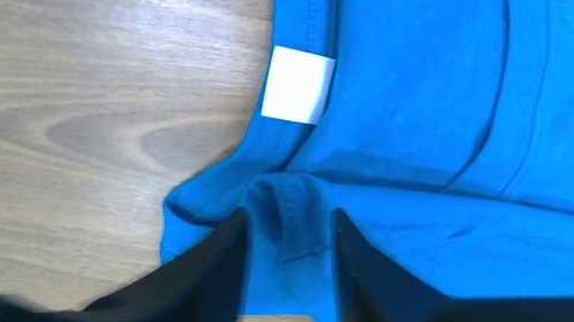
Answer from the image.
If the camera were level and pointing due north, would the blue cloth seen at x=492, y=12 be toward the east or west? Answer: east
Which way should the blue cloth seen at x=492, y=12 slide to reach the farther side edge of the photo, right or left? Answer: left
